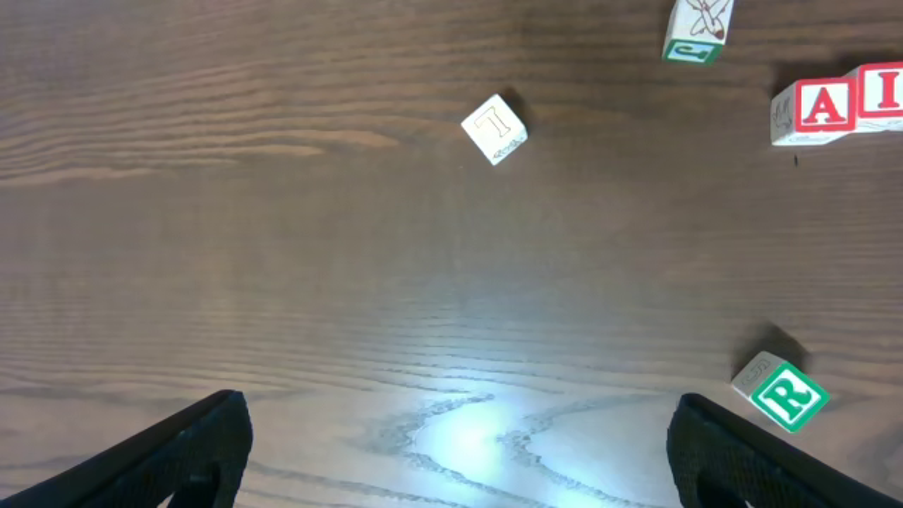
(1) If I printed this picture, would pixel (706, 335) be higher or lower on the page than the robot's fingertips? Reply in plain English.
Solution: Pixel (706, 335) is higher in the picture.
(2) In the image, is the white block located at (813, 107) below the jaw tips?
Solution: No.
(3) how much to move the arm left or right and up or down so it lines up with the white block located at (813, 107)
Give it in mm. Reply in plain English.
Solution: Before approaching the white block located at (813, 107), the arm must first move 197 mm to the right and 35 mm up.
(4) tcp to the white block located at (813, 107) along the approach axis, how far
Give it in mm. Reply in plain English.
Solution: Measured along the approach axis, the fingertips are short of the white block located at (813, 107) by 188 mm.
